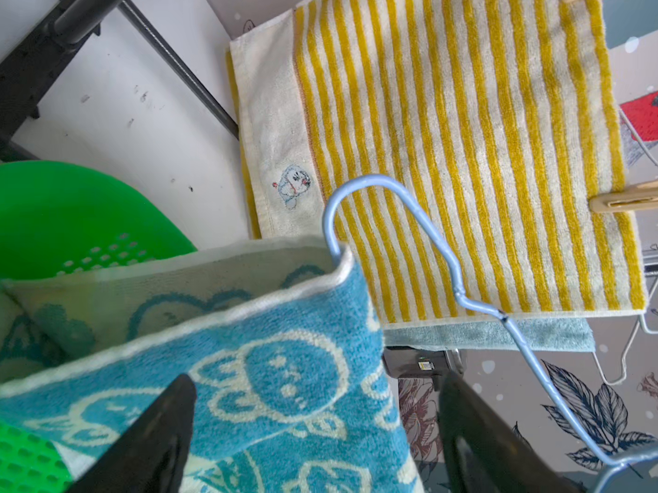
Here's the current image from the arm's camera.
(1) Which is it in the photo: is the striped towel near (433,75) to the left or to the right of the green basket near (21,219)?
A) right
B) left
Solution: A
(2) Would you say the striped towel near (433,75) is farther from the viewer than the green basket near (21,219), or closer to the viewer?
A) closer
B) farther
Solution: B
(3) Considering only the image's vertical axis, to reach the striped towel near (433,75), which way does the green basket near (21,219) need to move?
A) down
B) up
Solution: B
